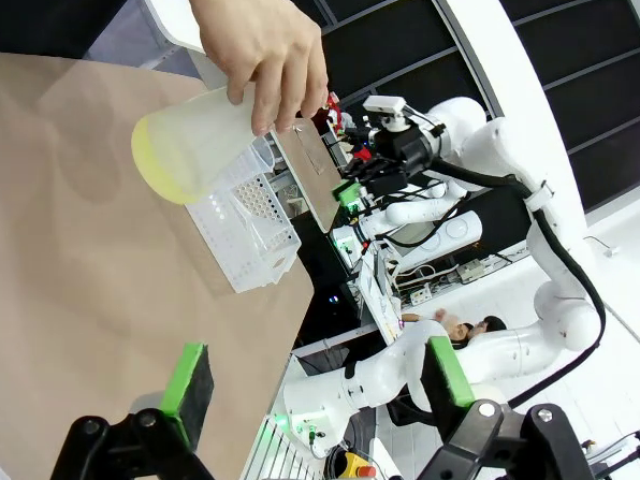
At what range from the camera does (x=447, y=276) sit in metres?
4.840

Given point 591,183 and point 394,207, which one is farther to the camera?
point 591,183

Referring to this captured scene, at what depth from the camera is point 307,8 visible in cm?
399.3

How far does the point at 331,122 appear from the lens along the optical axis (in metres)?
3.741

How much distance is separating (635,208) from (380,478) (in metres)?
5.072

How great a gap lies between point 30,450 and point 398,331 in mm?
2210

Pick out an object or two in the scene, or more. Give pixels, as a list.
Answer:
- flask (191, 143)

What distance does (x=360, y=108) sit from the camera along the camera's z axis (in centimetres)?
435.1

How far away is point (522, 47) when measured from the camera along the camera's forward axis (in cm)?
358.9

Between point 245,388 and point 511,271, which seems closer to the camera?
point 245,388

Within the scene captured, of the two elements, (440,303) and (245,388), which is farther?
(440,303)

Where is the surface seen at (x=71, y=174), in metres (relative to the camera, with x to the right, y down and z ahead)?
(-0.281, -0.075, 0.374)

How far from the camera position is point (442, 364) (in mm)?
126

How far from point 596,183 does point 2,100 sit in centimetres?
546.5

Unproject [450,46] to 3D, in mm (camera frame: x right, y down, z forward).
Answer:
(1489, -2206, 3898)

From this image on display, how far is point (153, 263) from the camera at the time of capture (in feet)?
1.495

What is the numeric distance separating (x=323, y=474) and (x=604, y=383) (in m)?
2.729

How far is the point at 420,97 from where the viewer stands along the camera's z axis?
4187 millimetres
